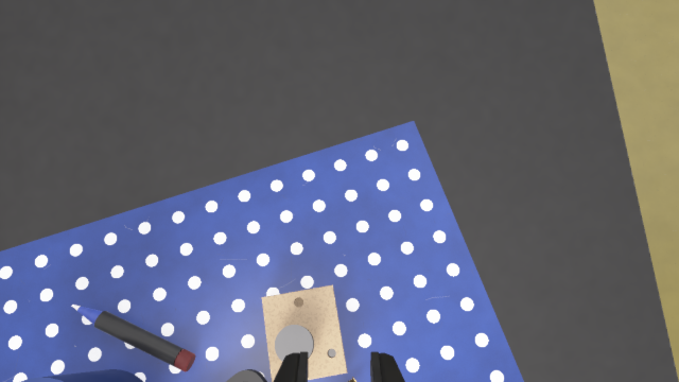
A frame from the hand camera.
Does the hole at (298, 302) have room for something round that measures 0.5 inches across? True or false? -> False
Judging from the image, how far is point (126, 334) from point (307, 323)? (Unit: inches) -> 6.0
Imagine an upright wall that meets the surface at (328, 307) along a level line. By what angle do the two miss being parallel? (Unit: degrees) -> 90
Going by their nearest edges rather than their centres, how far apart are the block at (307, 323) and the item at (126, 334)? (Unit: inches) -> 2.5
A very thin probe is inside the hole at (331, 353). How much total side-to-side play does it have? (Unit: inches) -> 0.3
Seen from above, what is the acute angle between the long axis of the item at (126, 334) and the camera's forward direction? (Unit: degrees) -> 65
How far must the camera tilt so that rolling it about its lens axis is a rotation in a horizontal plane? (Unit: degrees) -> 17
